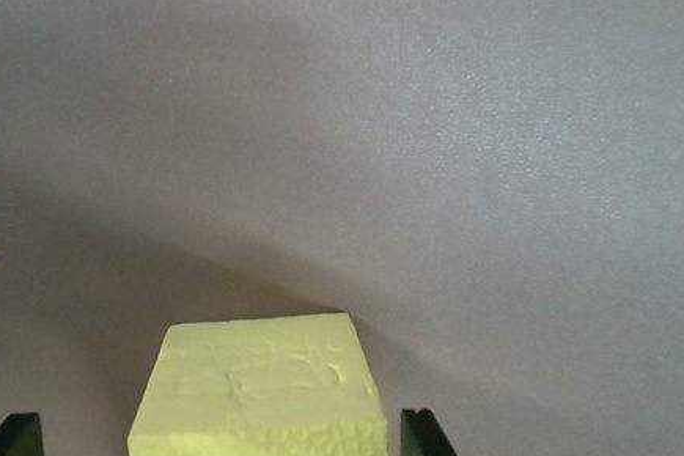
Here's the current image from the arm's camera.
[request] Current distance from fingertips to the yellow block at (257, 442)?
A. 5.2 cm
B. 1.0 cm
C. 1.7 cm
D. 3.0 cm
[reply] D. 3.0 cm
